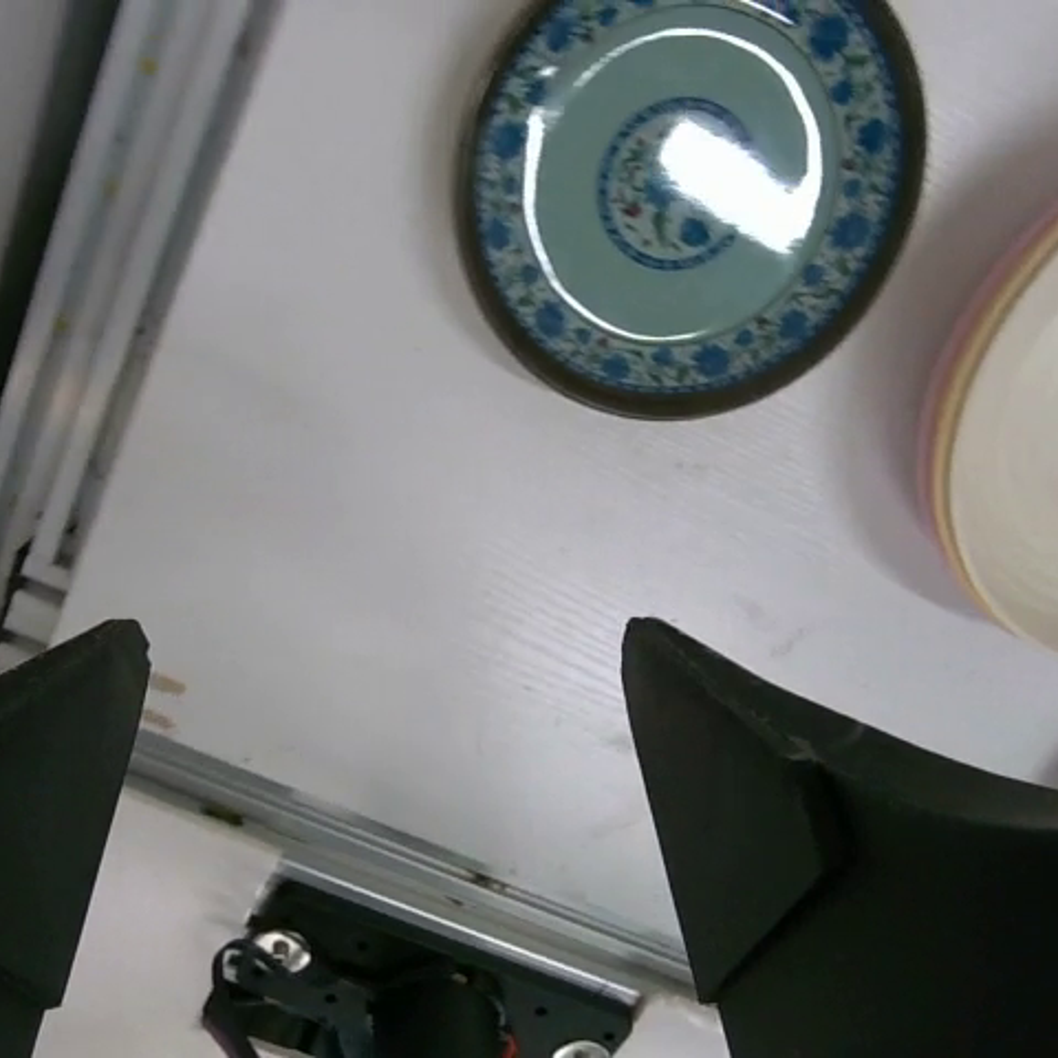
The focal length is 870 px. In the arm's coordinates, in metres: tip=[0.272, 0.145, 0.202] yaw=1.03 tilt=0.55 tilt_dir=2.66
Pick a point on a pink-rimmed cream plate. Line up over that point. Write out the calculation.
Pink-rimmed cream plate: pixel (1034, 463)
Where the gripper would land: (415, 414)
Gap right in the picture ≈ 0.227 m
Gap up in the picture ≈ -0.015 m
Picture right, in the arm's axes = (cos(yaw), sin(yaw)) = (cos(1.03), sin(1.03)) = (0.515, 0.857)
Picture up, in the arm's axes = (-sin(yaw), cos(yaw)) = (-0.857, 0.515)
Move = gap right × picture right + gap up × picture up = 0.227 × (0.515, 0.857) + (-0.015) × (-0.857, 0.515) = (0.130, 0.187) m
Goal = tip + move = (0.272, 0.145) + (0.130, 0.187) = (0.402, 0.332) m
Length of the move = √(0.130² + 0.187²) = 0.228 m
Lined up before moving (within 0.02 m)? 0.228 ≥ 0.02, so no
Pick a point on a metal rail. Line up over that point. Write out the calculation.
Metal rail: pixel (76, 375)
Where the gripper would land: (415, 414)
Gap right in the picture ≈ -0.142 m
Gap up in the picture ≈ 0.011 m
Picture right, in the arm's axes = (cos(yaw), sin(yaw)) = (cos(1.03), sin(1.03)) = (0.515, 0.857)
Picture up, in the arm's axes = (-sin(yaw), cos(yaw)) = (-0.857, 0.515)
Move = gap right × picture right + gap up × picture up = -0.142 × (0.515, 0.857) + 0.011 × (-0.857, 0.515) = (-0.083, -0.116) m
Goal = tip + move = (0.272, 0.145) + (-0.083, -0.116) = (0.189, 0.029) m
Length of the move = √((-0.083)² + (-0.116)²) = 0.143 m
Lined up before moving (within 0.02 m)? 0.143 ≥ 0.02, so no
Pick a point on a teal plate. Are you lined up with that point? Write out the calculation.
Teal plate: pixel (688, 199)
Where the gripper would land: (415, 414)
Gap right in the picture ≈ 0.093 m
Gap up in the picture ≈ 0.076 m
Picture right, in the arm's axes = (cos(yaw), sin(yaw)) = (cos(1.03), sin(1.03)) = (0.515, 0.857)
Picture up, in the arm's axes = (-sin(yaw), cos(yaw)) = (-0.857, 0.515)
Move = gap right × picture right + gap up × picture up = 0.093 × (0.515, 0.857) + 0.076 × (-0.857, 0.515) = (-0.017, 0.119) m
Goal = tip + move = (0.272, 0.145) + (-0.017, 0.119) = (0.255, 0.264) m
Length of the move = √((-0.017)² + 0.119²) = 0.120 m
Lined up (within 0.02 m)? 0.120 ≥ 0.02, so no
